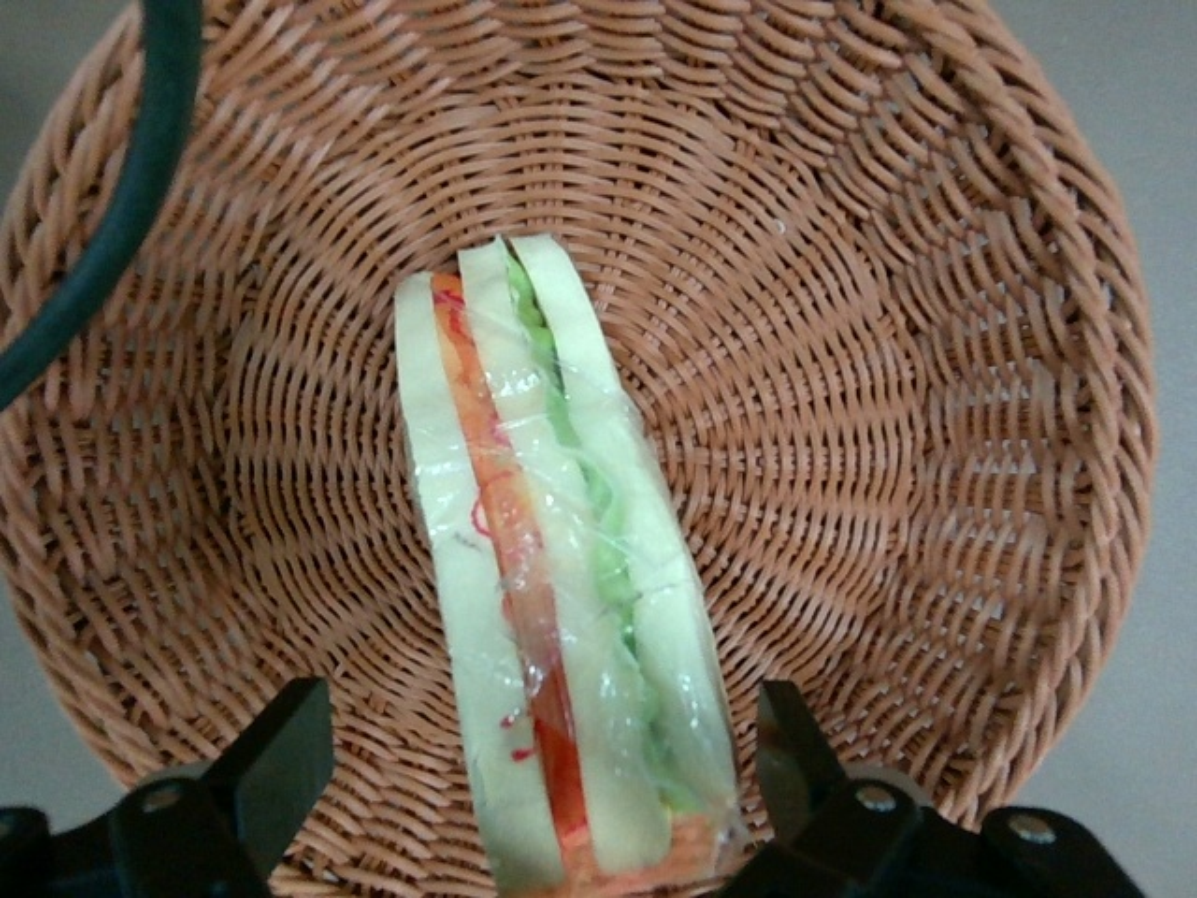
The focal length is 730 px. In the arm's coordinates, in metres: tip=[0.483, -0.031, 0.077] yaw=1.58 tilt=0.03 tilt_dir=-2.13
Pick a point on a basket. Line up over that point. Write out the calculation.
Basket: at (846, 232)
Spot straight below the gripper: (549, 690)
Error right in the picture ~ 0.083 m
Error up in the picture ~ 0.108 m
Picture right, in the arm's axes = (cos(yaw), sin(yaw)) = (cos(1.58), sin(1.58)) = (-0.009, 1.000)
Picture up, in the arm's axes = (-sin(yaw), cos(yaw)) = (-1.000, -0.009)
Move = error right * picture right + error up * picture up = 0.083 * (-0.009, 1.000) + 0.108 * (-1.000, -0.009) = (-0.109, 0.082) m
New position = tip + move = (0.483, -0.031) + (-0.109, 0.082) = (0.374, 0.051) m
Length of the move = sqrt((-0.109)**2 + 0.082**2) = 0.136 m
Lined up to begin with (within 0.02 m)? 0.136 >= 0.02, so no
